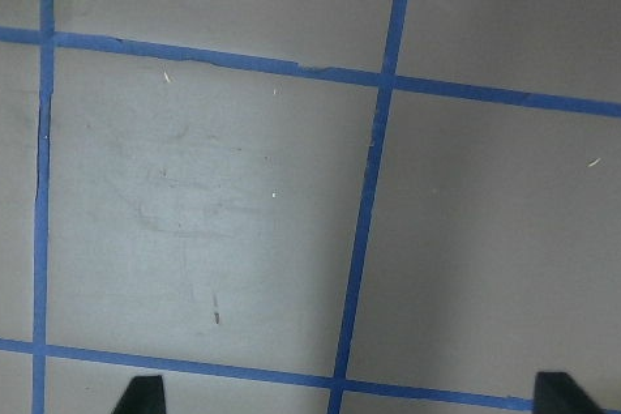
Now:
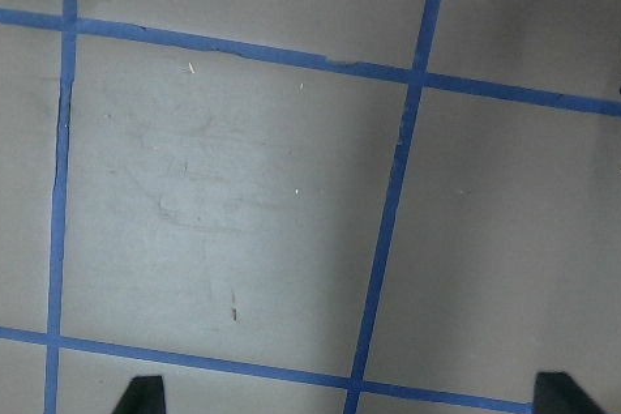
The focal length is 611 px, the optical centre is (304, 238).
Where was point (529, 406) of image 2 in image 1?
[510, 401]
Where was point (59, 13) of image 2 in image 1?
[36, 28]
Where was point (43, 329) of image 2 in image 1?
[29, 338]
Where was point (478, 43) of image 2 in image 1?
[444, 46]
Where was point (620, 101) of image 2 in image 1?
[585, 98]
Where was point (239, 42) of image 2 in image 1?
[213, 51]
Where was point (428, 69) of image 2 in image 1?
[397, 72]
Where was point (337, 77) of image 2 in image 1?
[309, 83]
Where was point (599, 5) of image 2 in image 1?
[560, 6]
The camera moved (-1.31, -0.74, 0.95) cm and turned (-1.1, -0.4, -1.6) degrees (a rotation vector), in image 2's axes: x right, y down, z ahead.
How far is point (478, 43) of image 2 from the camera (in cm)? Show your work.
Match in image 1: (444, 46)
Lens distortion: small
Corrected for the turn = (444, 46) rotated by (1.1, 0.4, 1.6) degrees = (455, 37)
Disparity in x = 455 - 478 = -23 px
Pixels from centre = 455 - 304 = 151 px
Depth = (focal length · move right - pixels from centre · move ahead) / disparity = (611 · (-1.31) - 151 · 0.95) / (-23) = (-800.41 - 143.45) / (-23) = -943.86 / (-23) = 41.0 cm
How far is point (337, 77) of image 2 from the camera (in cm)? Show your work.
Match in image 1: (309, 83)
Lens distortion: small
Corrected for the turn = (309, 83) rotated by (1.1, 0.4, 1.6) degrees = (318, 71)
Disparity in x = 318 - 337 = -19 px
Pixels from centre = 318 - 304 = 14 px
Depth = (focal length · move right - pixels from centre · move ahead) / disparity = (611 · (-1.31) - 14 · 0.95) / (-19) = (-800.41 - 13.3) / (-19) = -813.71 / (-19) = 42.8 cm
